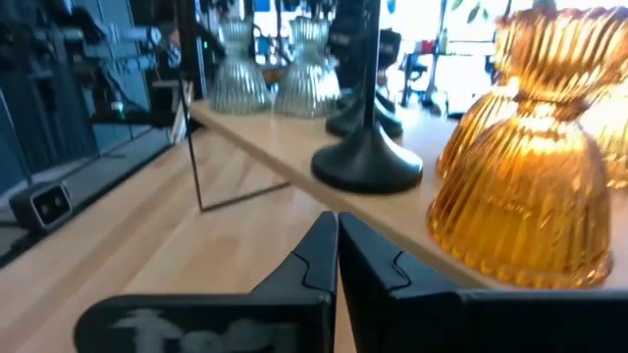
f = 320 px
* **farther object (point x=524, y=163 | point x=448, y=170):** point x=448, y=170
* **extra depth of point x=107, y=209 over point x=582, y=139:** 32 cm
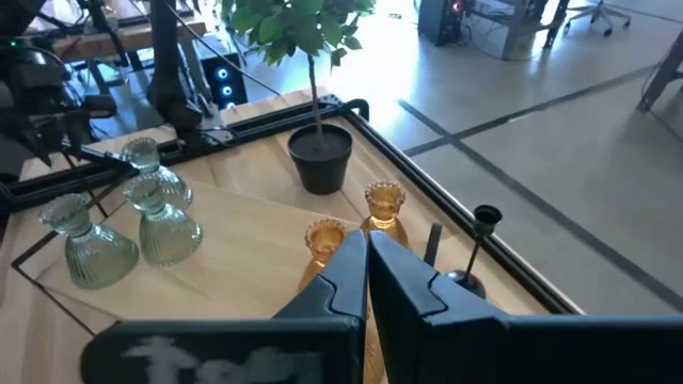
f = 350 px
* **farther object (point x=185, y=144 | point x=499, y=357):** point x=185, y=144
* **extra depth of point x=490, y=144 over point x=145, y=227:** 187 cm
